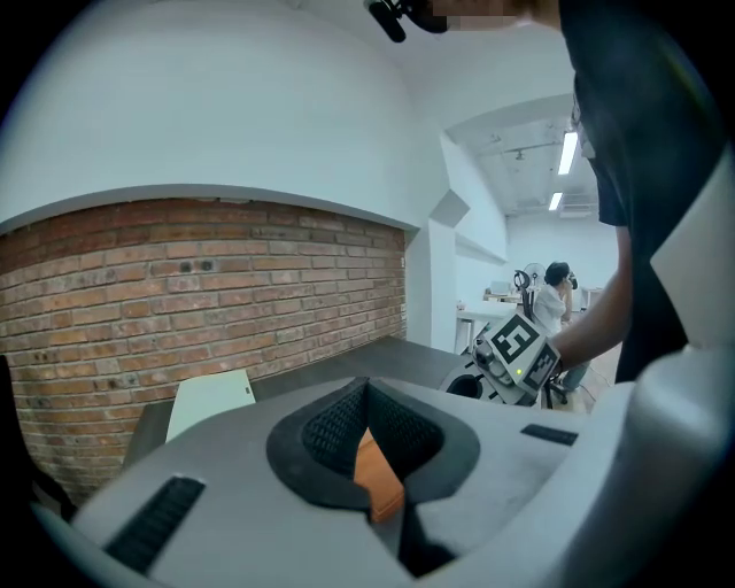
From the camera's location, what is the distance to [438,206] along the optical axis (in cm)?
98.1

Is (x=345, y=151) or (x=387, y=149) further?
(x=387, y=149)

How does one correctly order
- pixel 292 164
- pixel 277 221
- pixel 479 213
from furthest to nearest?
pixel 479 213 > pixel 277 221 > pixel 292 164

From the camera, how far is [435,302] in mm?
1118

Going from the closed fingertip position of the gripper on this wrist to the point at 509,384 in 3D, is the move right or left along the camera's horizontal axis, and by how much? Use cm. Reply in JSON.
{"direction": "right", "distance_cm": 17.3}

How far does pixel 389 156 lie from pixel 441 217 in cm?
53.0

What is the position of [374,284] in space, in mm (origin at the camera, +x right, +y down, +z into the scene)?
(42, -57, 1014)

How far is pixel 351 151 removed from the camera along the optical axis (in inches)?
26.41

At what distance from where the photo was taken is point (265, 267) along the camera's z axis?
2.020ft

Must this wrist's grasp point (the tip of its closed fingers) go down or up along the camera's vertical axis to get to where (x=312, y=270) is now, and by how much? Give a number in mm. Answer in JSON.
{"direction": "up", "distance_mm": 159}

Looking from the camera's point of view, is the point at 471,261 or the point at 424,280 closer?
the point at 424,280

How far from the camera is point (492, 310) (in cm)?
166.4

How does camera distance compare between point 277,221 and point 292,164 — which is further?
point 277,221

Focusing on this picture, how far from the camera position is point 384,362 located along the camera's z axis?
76.0 centimetres

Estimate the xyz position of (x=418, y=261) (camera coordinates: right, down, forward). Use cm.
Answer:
(34.0, -22.0, 112.7)

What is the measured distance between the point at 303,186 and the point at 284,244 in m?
0.241

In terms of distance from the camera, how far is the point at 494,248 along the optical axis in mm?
2761

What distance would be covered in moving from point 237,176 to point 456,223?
55.73 inches

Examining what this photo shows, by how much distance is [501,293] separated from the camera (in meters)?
2.667

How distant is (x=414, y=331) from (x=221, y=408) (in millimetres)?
1134

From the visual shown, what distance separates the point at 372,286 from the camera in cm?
100.3

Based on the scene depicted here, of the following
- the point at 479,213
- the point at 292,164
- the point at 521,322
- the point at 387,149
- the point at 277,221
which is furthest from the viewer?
the point at 479,213

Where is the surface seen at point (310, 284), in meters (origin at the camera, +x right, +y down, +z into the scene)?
(-0.254, -0.043, 0.749)

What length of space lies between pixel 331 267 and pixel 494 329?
2.359ft

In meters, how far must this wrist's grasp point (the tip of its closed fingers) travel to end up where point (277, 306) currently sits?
0.659

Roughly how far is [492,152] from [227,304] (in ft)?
12.293

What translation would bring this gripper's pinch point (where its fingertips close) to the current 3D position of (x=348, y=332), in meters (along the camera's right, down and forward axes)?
(-0.110, 0.151, 0.790)
